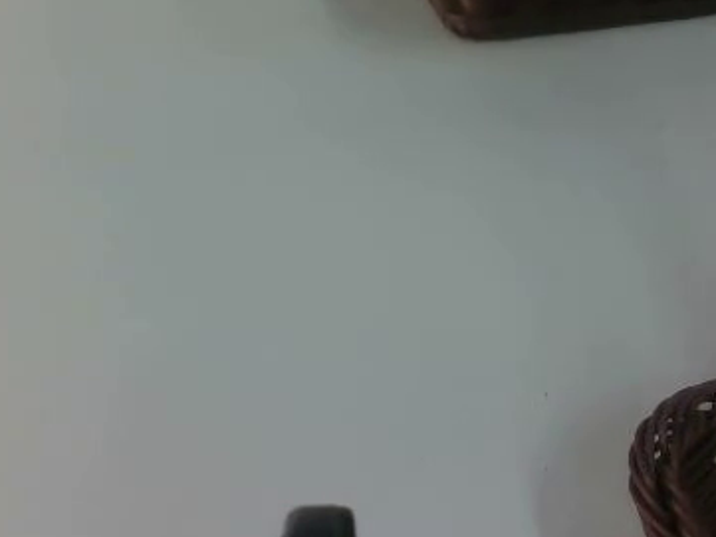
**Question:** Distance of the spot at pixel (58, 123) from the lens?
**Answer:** The camera is 55.3 centimetres from the spot at pixel (58, 123).

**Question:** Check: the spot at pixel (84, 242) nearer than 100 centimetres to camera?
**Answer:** yep

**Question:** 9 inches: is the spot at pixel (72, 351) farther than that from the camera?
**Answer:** yep

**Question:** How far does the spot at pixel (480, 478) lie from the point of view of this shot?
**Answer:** About 45.9 centimetres.

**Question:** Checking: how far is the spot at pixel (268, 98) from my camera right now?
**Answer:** Maybe 56.6 centimetres.

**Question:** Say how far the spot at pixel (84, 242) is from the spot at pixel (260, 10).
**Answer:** The distance is about 15.9 centimetres.

